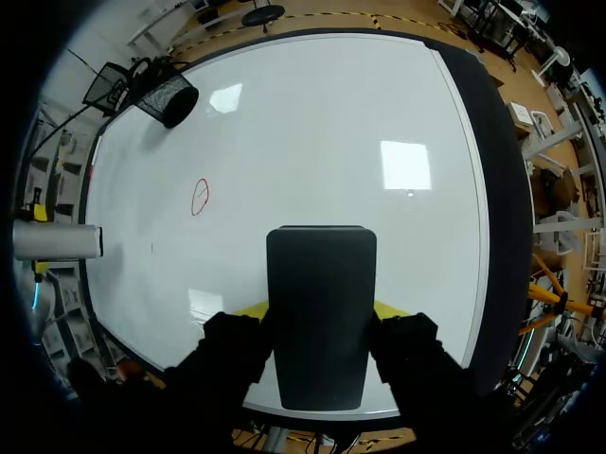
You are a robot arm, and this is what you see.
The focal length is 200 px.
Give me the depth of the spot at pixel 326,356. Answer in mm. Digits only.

85

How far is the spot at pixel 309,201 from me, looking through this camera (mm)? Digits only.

199

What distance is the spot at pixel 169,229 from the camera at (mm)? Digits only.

219

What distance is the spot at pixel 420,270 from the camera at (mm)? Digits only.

183

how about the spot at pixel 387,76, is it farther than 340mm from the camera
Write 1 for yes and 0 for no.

0

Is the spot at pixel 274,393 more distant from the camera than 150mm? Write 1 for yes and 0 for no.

1

